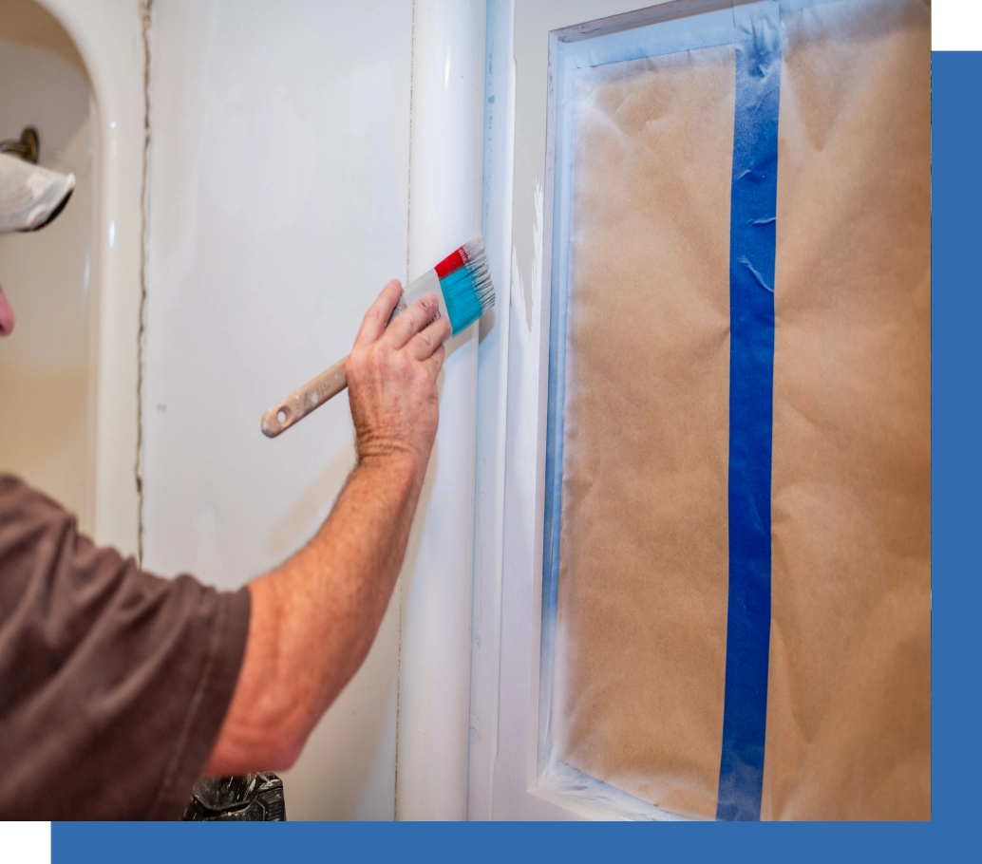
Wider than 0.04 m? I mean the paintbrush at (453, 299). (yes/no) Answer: yes
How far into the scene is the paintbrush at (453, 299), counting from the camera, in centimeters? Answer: 81.0 cm
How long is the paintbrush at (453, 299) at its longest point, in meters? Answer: 0.260 m
